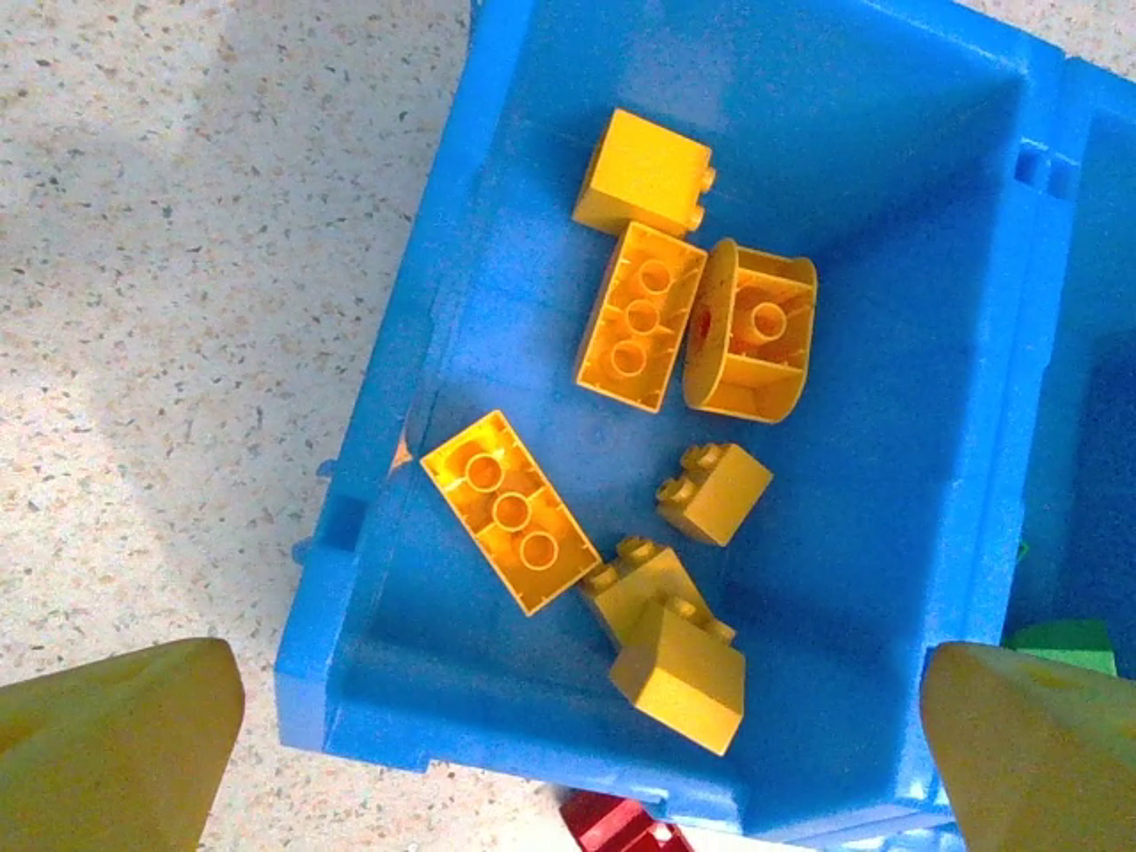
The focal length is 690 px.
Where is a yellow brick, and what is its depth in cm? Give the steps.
Location: (648, 173)
Edge pixels: (592, 163), (697, 200)
Size in the image = √((697 − 592)² + (200 − 163)²) = 111 px
Real size ≈ 4.0 cm
Distance from the camera = focal length × real size ÷ size in the image = 690 × 4.0 ÷ 111 = 24.9 cm
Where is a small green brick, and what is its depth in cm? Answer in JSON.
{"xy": [1074, 643], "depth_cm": 26.7}
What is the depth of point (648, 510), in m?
0.267
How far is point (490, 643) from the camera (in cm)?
25.0
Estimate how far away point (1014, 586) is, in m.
0.296
